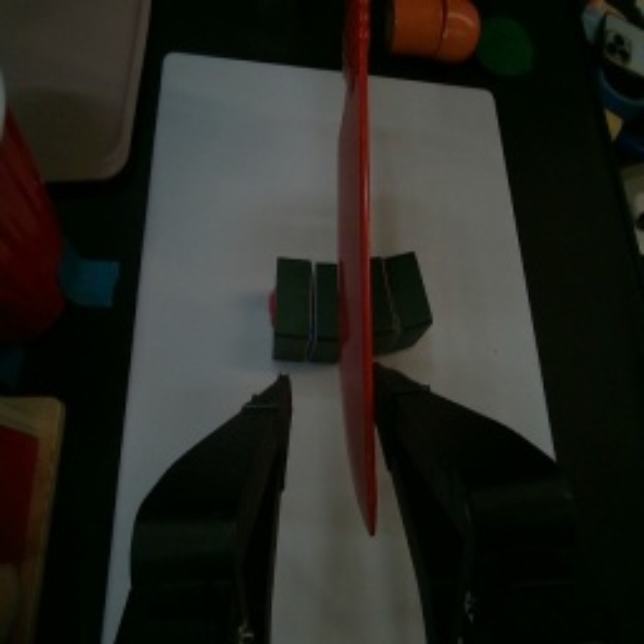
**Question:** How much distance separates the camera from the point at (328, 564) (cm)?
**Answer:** 24.5 cm.

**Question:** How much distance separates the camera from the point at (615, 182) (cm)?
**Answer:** 36.6 cm.

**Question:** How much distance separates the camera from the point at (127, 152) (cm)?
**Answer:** 30.9 cm.

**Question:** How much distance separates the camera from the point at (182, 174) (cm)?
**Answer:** 31.1 cm.

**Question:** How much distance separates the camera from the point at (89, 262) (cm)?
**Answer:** 27.8 cm.

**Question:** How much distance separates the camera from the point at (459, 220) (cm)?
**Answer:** 33.2 cm.

